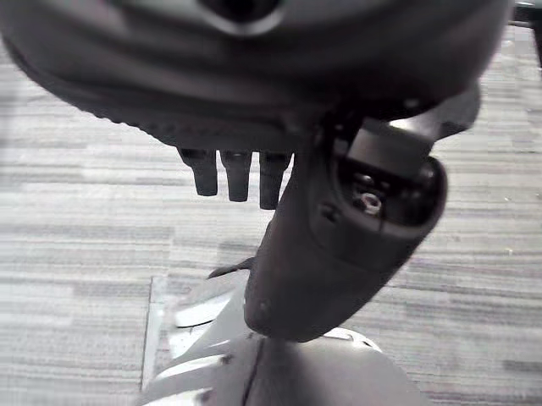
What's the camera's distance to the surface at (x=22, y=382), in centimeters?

58.2 cm

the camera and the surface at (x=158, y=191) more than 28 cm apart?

yep

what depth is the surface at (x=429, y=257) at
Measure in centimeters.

62.5 cm

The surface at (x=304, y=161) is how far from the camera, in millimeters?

66 mm

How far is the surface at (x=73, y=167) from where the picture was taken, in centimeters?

67.4 cm

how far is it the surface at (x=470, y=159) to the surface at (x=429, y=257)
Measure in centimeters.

28.9 cm

